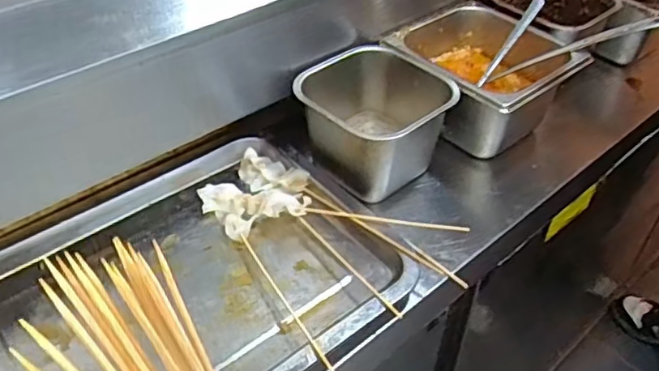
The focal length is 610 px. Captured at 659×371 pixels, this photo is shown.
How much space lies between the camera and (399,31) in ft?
2.156

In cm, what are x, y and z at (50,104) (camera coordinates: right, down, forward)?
(-28.8, -8.3, 64.1)

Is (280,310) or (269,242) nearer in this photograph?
(280,310)

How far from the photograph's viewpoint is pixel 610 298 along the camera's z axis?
54.04 inches

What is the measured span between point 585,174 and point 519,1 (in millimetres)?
238

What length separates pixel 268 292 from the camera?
51.3 cm

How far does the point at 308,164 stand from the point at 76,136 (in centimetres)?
25.8

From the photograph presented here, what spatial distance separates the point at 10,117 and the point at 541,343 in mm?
1112

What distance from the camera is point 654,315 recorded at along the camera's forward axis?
4.142 ft

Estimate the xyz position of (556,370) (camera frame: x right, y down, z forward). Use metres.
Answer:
(0.478, 0.390, 1.265)

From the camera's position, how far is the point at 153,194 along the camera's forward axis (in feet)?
1.932

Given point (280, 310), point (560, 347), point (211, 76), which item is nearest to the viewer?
point (280, 310)

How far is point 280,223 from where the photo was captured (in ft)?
1.899

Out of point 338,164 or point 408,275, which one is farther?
point 338,164

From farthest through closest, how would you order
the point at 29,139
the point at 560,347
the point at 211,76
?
the point at 560,347 > the point at 211,76 > the point at 29,139

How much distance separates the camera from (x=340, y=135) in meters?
0.550

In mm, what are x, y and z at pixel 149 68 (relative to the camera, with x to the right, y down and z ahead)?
(-198, -129, 681)

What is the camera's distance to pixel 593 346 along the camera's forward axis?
1289mm

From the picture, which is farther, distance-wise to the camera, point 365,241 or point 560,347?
point 560,347

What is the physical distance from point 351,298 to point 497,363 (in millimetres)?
855

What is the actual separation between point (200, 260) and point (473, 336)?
89.0 cm

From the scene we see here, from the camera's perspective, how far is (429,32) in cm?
67.9

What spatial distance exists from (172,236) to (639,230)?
105.2 cm
